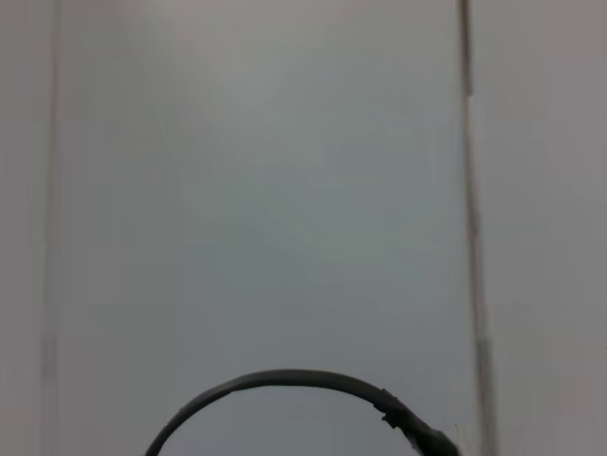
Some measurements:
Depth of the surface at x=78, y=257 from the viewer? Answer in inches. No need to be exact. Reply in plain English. About 21 inches.
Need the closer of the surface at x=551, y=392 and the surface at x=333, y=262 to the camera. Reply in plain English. The surface at x=551, y=392 is nearer the lens.
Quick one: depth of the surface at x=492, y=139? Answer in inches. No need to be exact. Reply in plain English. About 16 inches.
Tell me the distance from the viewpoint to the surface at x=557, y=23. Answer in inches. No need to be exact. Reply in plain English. Close to 15 inches.
